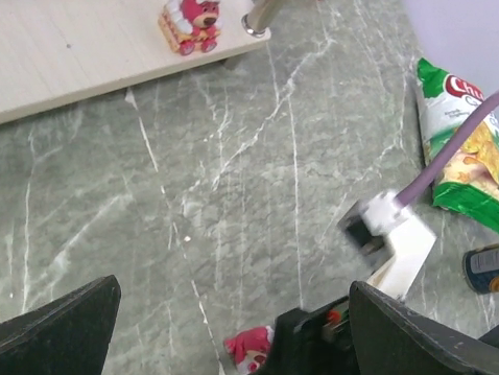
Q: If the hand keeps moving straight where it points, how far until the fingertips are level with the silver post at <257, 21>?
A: 388 mm
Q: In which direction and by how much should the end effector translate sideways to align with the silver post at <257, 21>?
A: Right: 11 mm
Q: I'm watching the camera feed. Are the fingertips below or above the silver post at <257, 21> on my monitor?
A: Below
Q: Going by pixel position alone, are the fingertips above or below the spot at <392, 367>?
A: Above
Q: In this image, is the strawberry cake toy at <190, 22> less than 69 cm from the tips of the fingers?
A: Yes
